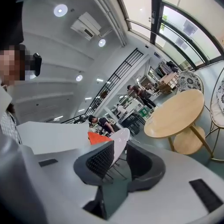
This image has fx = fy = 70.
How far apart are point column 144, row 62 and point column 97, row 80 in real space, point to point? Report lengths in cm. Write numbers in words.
Three hundred sixty-one centimetres.
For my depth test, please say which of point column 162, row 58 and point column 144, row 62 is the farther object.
Point column 144, row 62.
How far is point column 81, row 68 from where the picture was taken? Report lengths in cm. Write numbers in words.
Three hundred ninety-six centimetres.
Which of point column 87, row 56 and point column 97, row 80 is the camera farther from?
Point column 97, row 80.
